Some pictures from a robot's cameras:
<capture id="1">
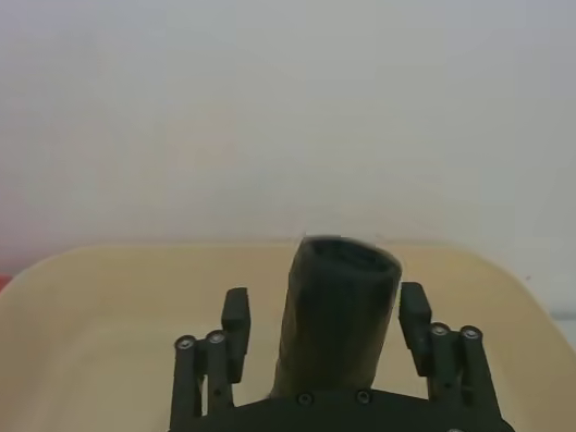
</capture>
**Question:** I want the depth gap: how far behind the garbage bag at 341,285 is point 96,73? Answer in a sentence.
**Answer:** The distance from the camera to point 96,73 exceeds that to the garbage bag at 341,285 by 12.4 cm.

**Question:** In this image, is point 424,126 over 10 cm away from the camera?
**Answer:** Yes

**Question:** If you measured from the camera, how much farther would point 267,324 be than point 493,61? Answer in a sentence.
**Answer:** Compared with point 493,61, point 267,324 is farther from the lens by 9.7 cm.

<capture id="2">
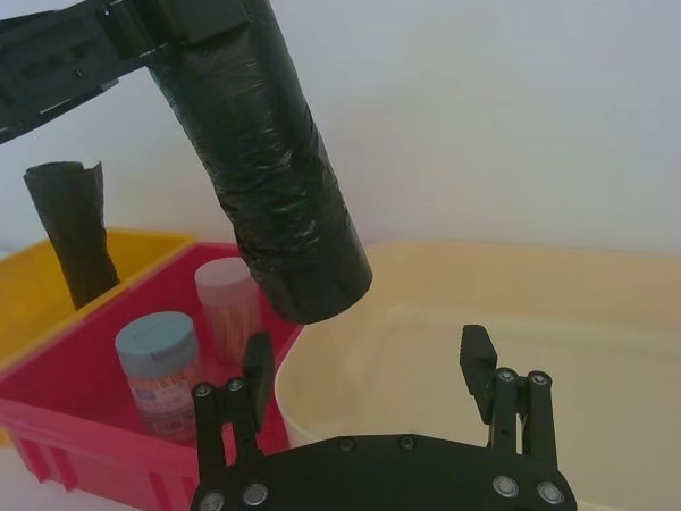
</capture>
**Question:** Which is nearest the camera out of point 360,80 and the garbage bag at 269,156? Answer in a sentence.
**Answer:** Comparing how far point 360,80 and the garbage bag at 269,156 are from the camera, the nearer is the garbage bag at 269,156.

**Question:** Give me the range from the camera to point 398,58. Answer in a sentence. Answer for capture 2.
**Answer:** The depth of point 398,58 is 36.9 cm.

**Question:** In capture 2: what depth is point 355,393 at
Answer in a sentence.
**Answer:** Point 355,393 lies at roughly 35.6 cm from the camera.

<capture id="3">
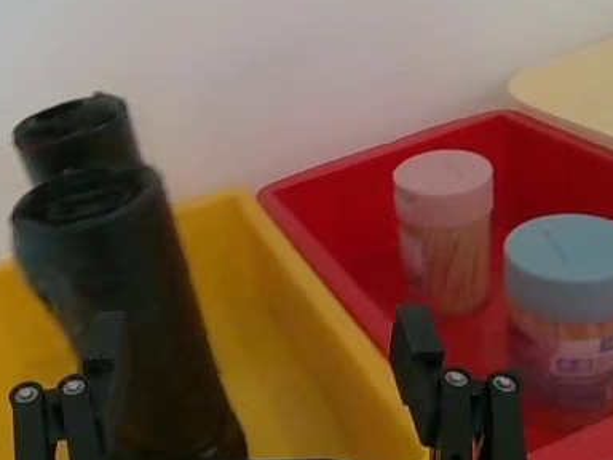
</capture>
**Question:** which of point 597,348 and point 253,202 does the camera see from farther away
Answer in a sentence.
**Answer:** When point 597,348 and point 253,202 are compared by camera distance, the farther is point 253,202.

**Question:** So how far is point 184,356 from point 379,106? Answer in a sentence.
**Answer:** A straight line from point 184,356 to point 379,106 would be 28.7 cm long.

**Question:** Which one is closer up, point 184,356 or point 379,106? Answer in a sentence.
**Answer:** For point 184,356 versus point 379,106, closer to the camera is point 184,356.

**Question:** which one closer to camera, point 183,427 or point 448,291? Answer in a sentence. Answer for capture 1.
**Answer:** Of point 183,427 and point 448,291, the camera is closer to point 183,427.

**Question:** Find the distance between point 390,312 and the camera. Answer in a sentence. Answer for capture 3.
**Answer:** The camera depth at point 390,312 is 37.2 cm.

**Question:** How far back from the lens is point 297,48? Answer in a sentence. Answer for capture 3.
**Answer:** Point 297,48 sits 40.3 cm from the camera.

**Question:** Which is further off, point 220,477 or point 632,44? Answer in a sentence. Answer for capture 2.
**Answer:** Checking point 220,477 against point 632,44, the farther from the camera turns out to be point 632,44.

